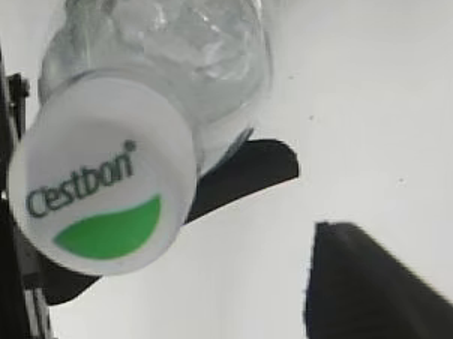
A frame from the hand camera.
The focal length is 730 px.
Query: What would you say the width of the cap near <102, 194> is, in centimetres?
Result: 3.1
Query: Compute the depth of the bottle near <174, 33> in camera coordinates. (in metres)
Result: 0.170
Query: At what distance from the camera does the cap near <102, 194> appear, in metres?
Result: 0.121
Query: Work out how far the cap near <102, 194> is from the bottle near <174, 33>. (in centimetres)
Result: 6.1
